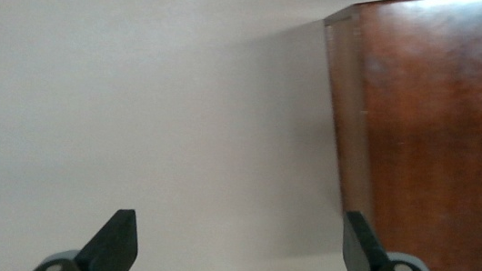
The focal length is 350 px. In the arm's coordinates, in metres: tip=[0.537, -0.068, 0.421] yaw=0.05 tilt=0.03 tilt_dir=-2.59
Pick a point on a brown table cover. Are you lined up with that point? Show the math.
Brown table cover: at (459, 129)
Spot straight below the gripper: (263, 107)
Error right in the picture ≈ 0.215 m
Error up in the picture ≈ 0.000 m
Picture right, in the arm's axes = (cos(yaw), sin(yaw)) = (cos(0.05), sin(0.05)) = (0.999, 0.050)
Picture up, in the arm's axes = (-sin(yaw), cos(yaw)) = (-0.050, 0.999)
Move = error right · picture right + error up · picture up = 0.215 · (0.999, 0.050) + 0.000 · (-0.050, 0.999) = (0.215, 0.011) m
New position = tip + move = (0.537, -0.068) + (0.215, 0.011) = (0.752, -0.057) m
Length of the move = √(0.215² + 0.011²) = 0.215 m
Lined up (within 0.02 m)? 0.215 ≥ 0.02, so no
